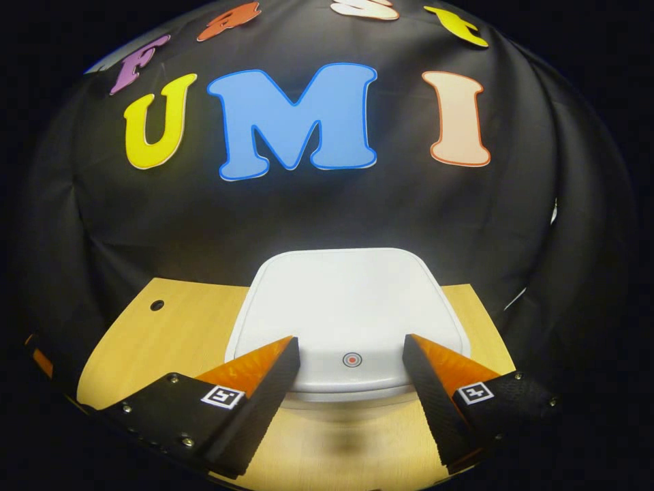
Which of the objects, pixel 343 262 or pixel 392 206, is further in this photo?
pixel 392 206

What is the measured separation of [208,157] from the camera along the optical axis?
41.0cm

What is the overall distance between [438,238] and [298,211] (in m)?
0.351

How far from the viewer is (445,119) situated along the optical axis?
1.130 ft

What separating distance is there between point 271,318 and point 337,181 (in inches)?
13.50

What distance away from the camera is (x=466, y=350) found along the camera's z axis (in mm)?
137

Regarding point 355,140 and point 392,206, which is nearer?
point 355,140

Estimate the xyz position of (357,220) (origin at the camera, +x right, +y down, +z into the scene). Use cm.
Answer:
(6.9, -6.3, 48.2)

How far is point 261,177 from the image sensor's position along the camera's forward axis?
0.436 metres

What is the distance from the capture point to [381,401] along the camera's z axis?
0.417 ft

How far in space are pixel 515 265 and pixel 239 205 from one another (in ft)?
2.725

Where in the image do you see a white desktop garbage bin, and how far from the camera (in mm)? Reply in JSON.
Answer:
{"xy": [350, 310], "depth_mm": 196}

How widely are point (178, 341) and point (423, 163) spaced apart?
2.482 feet

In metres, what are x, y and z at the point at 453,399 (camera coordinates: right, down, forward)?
(0.051, 0.075, 0.058)

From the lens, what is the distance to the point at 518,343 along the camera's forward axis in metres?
0.459

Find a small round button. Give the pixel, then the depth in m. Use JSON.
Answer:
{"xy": [352, 359], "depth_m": 0.147}

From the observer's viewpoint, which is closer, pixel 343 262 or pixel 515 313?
pixel 343 262

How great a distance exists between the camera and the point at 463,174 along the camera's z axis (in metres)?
0.405

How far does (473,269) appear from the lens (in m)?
0.543
